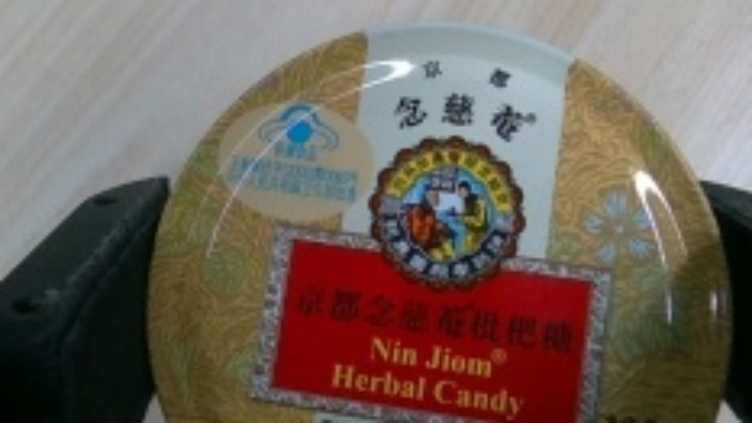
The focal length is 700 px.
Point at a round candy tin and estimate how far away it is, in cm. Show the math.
Location: (440, 330)
Endpoints: (153, 295), (727, 295)
Span in the image = 727 - 153 = 574 px
Real span ~ 6.4 cm
Depth = focal length * real span / span in the image = 700 * 6.4 / 574 = 7.8 cm
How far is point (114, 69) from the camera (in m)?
0.158
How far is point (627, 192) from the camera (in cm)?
7.7
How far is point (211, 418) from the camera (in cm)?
7.7
